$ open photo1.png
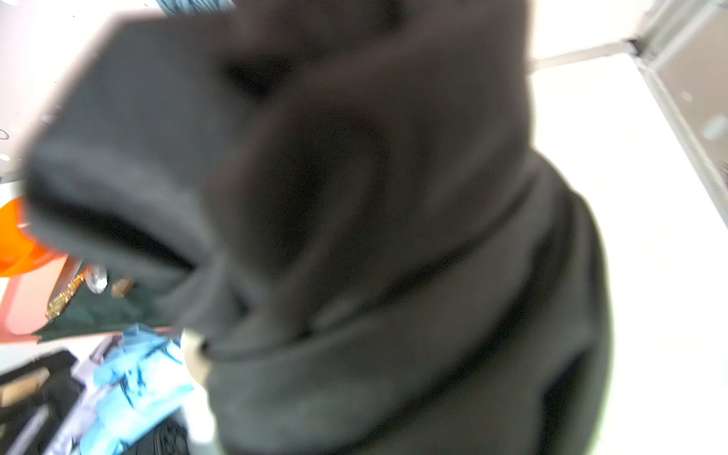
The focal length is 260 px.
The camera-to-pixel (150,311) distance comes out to 345 mm.
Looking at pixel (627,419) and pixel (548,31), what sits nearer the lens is pixel (627,419).
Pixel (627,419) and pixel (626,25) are 490 mm apart.
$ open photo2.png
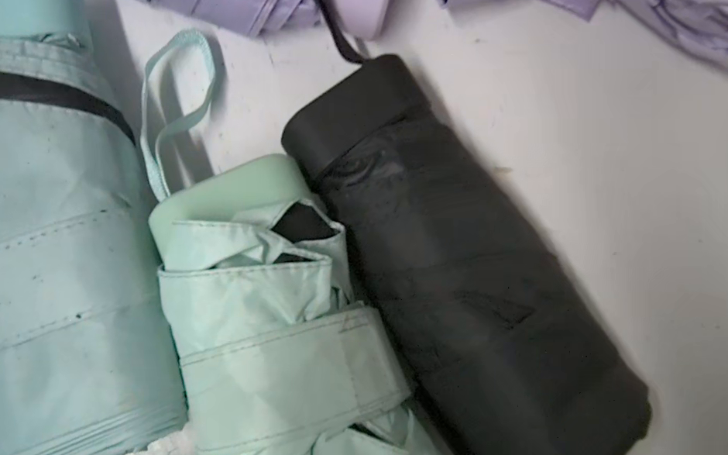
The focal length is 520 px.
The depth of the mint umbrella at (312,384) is 151 mm.
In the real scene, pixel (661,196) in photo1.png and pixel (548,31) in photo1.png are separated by 261 mm, point to point.
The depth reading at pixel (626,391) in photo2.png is 172 mm.
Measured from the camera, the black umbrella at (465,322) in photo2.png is 171 mm away.
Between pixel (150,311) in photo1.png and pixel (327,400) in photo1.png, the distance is 397 mm.
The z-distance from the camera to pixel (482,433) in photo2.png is 169 mm.
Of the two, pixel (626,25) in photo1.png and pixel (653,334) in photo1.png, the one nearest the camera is pixel (653,334) in photo1.png.
